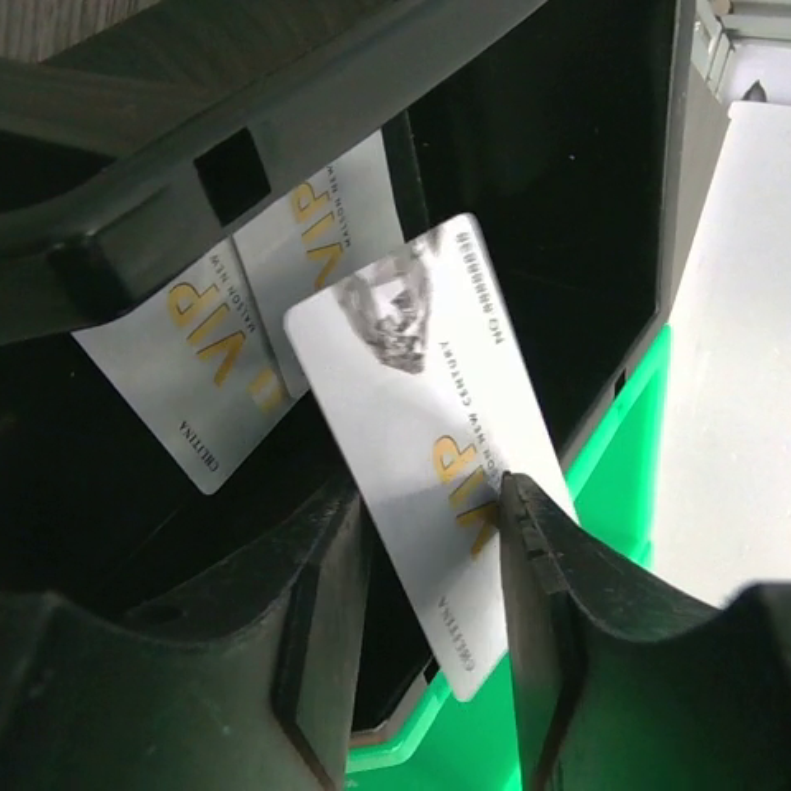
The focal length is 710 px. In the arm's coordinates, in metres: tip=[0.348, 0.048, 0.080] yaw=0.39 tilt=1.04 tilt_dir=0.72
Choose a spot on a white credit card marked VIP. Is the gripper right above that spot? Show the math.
White credit card marked VIP: pixel (401, 336)
Where the gripper would land: (431, 485)
Offset right in the image ≈ -0.005 m
Offset up in the image ≈ 0.037 m
Image right, in the arm's axes = (cos(yaw), sin(yaw)) = (cos(0.39), sin(0.39)) = (0.925, 0.380)
Image up, in the arm's axes = (-sin(yaw), cos(yaw)) = (-0.380, 0.925)
Move = offset right · image right + offset up · image up = -0.005 · (0.925, 0.380) + 0.037 · (-0.380, 0.925) = (-0.019, 0.032) m
Goal = tip + move = (0.348, 0.048) + (-0.019, 0.032) = (0.329, 0.080) m
Length of the move = √((-0.019)² + 0.032²) = 0.037 m
Lined up (within 0.02 m)? 0.037 ≥ 0.02, so no
